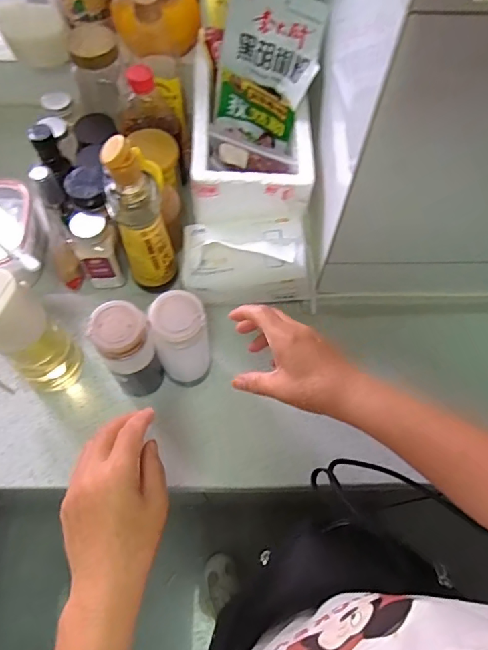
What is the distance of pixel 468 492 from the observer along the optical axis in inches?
14.15

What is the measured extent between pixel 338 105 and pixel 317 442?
0.432 meters

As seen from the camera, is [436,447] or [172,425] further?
[172,425]

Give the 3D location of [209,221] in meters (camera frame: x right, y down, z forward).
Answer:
(-0.044, -0.134, 0.616)

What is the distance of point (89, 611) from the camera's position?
1.017 feet

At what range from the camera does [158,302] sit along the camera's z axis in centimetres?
48.7

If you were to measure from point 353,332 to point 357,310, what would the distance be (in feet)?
0.101

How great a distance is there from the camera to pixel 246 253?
23.06 inches

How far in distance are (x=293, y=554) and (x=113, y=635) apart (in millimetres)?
203

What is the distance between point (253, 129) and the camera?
0.680m

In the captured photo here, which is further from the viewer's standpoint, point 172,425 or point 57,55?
point 57,55

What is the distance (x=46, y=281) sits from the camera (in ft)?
2.234

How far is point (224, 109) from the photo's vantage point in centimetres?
67.2

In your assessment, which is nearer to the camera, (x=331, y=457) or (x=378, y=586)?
(x=378, y=586)

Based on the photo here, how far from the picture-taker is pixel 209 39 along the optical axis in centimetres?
63.9

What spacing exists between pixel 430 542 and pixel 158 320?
0.458 meters

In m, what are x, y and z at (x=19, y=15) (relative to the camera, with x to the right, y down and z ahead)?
(-0.305, -0.421, 0.647)

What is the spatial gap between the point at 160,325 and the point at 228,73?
372 mm

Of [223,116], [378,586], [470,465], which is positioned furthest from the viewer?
[223,116]

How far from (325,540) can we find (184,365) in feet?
0.837

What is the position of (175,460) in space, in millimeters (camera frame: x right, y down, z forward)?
(-84, 166, 582)

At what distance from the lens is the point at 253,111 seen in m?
0.655

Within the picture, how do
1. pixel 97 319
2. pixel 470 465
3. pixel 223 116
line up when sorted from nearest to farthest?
pixel 470 465
pixel 97 319
pixel 223 116
